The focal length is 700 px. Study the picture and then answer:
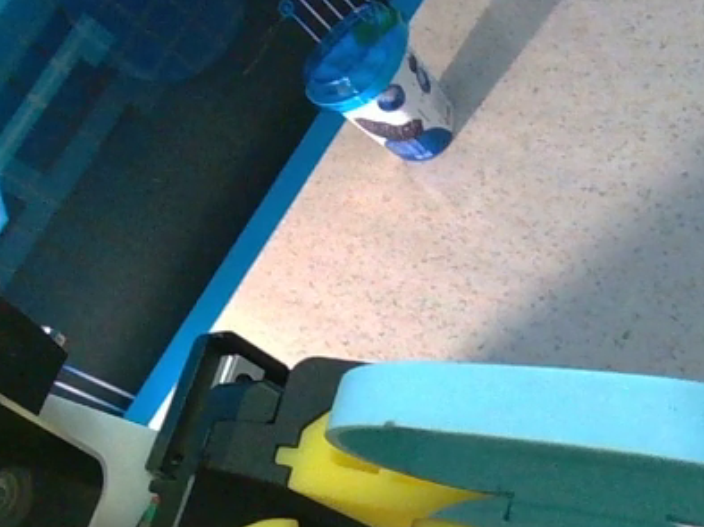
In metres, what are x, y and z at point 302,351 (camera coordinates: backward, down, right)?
(-0.574, 0.072, -0.040)

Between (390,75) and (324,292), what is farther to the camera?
(324,292)

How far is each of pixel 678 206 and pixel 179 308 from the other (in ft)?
1.675

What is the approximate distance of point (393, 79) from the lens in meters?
0.526

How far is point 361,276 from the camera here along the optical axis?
573 millimetres

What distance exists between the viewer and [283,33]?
0.741 metres

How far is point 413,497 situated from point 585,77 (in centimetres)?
46.9

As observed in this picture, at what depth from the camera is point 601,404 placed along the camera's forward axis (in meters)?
0.066

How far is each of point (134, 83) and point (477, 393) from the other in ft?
2.167

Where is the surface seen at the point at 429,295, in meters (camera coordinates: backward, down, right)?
(-0.509, 0.024, 0.056)

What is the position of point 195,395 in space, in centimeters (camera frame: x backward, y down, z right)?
(-15.0, 2.9, -3.4)

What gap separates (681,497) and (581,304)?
1.121 ft

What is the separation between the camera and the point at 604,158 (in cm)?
46.6

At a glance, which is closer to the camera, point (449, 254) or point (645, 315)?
point (645, 315)

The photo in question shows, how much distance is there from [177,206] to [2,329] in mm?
628

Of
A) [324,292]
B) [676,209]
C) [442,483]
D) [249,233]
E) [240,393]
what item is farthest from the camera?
[249,233]

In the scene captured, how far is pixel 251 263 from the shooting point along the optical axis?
713mm

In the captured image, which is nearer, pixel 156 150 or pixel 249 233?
pixel 156 150

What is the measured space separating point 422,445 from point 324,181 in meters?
0.599

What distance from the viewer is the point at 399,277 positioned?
1.780ft

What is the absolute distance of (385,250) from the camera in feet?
1.870

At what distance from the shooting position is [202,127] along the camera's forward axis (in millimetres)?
716

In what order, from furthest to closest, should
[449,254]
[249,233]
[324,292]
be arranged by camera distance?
1. [249,233]
2. [324,292]
3. [449,254]
